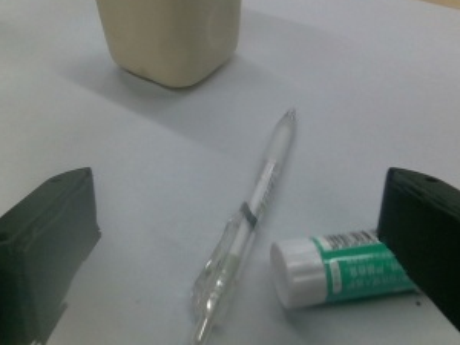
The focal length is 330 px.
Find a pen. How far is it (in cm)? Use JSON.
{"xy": [216, 279], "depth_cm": 13.9}
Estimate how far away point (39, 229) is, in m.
0.065
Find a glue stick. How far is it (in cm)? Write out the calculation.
Pixel: (331, 269)
Opposite edges: (337, 236), (346, 298)
Size in pixels = √((346 − 337)² + (298 − 236)²) = 63 px
Actual size ≈ 2.3 cm
Depth = focal length × actual size / size in pixels = 330 × 2.3 / 63 = 12.0 cm
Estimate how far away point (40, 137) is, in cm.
20.7
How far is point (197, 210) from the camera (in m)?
0.167
